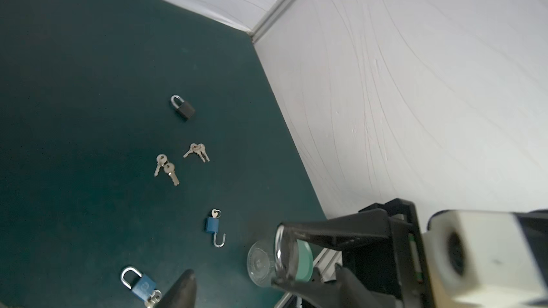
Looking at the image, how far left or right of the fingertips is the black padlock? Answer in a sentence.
I'd say 160 mm left.
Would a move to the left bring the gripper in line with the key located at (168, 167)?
yes
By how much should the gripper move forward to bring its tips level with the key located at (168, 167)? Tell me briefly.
287 mm forward.
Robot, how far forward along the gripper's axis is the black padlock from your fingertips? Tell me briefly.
Still 393 mm.
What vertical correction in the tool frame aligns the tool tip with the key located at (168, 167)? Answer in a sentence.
Go 103 mm down.
